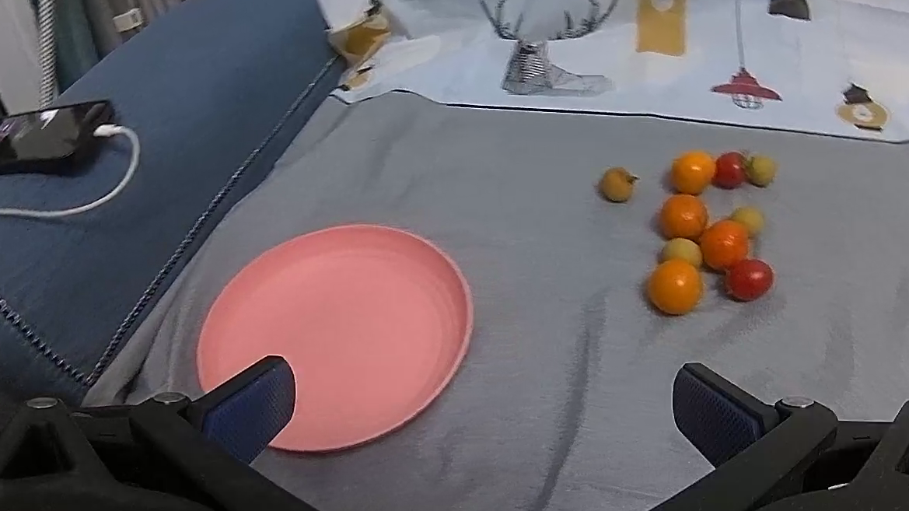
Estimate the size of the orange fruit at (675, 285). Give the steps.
Actual size ≈ 3.7 cm
Edges: (660, 309), (690, 264)
Size in pixels = √((690 - 660)² + (309 - 264)²) = 54 px
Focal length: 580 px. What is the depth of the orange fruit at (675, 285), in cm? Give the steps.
Depth = focal length × actual size / size in pixels = 580 × 3.7 / 54 = 39.7 cm
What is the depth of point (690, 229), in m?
0.428
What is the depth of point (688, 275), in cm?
37.8
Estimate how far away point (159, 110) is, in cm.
43.3
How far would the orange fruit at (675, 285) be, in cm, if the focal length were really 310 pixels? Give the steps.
Depth = focal length × actual size / size in pixels = 310 × 3.7 / 54 = 21.2 cm
